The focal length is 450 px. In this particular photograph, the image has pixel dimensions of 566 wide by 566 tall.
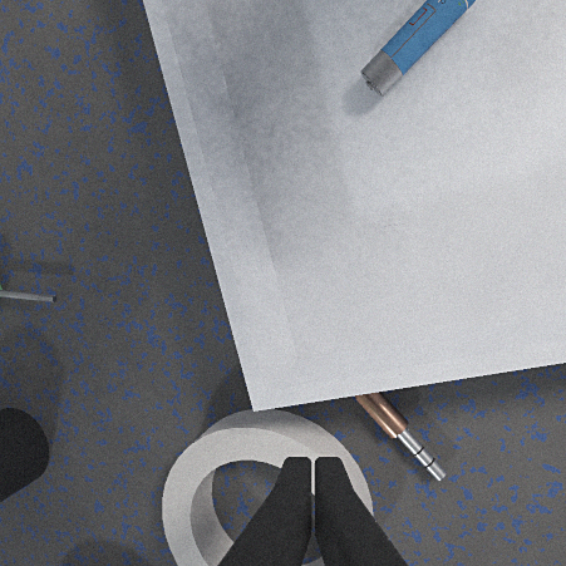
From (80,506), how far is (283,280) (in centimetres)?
20.3

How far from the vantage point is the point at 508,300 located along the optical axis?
0.192m

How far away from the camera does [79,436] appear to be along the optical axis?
0.282 meters

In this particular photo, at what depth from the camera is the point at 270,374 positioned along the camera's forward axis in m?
0.191

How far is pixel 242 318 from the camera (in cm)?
18.3

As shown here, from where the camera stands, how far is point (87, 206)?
26.0cm

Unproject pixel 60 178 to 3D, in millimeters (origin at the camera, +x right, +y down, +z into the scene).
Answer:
(-126, -59, 263)

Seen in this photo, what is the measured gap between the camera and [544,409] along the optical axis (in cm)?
19.6

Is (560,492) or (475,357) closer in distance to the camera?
(475,357)

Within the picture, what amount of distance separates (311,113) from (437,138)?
0.059 m

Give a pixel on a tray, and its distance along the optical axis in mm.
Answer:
(426, 175), 198 mm

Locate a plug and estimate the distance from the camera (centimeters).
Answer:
[399,428], 20.6 centimeters

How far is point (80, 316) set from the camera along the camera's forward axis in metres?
0.271

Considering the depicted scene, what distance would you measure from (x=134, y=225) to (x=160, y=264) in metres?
0.026

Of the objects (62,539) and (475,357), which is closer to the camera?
(475,357)

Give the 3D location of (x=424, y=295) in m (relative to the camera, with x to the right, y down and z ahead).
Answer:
(0.066, 0.006, 0.204)

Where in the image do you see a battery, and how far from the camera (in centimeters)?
(419,34), 18.0 centimeters

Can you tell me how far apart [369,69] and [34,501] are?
12.90 inches

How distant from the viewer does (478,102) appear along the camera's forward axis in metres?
0.188
